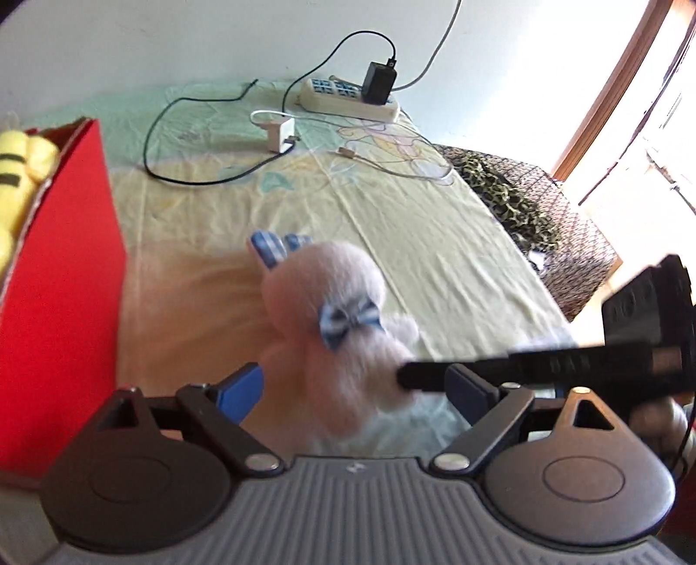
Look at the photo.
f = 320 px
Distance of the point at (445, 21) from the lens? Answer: approximately 48.8 cm
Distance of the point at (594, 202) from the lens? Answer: approximately 122.5 cm
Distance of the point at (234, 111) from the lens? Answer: approximately 39.6 cm
